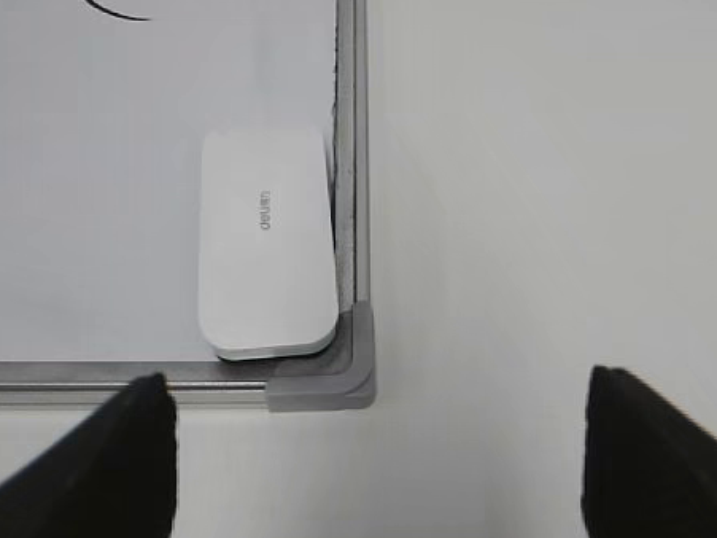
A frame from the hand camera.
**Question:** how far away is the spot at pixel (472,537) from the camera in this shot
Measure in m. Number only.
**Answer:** 0.314

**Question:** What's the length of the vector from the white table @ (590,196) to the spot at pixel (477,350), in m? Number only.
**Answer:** 0.115

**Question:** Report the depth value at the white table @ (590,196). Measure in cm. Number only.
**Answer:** 41.2

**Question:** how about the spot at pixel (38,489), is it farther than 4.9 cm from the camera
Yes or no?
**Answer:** yes

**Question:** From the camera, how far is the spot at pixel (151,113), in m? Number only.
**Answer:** 0.441

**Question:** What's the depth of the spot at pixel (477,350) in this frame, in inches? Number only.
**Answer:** 14.2

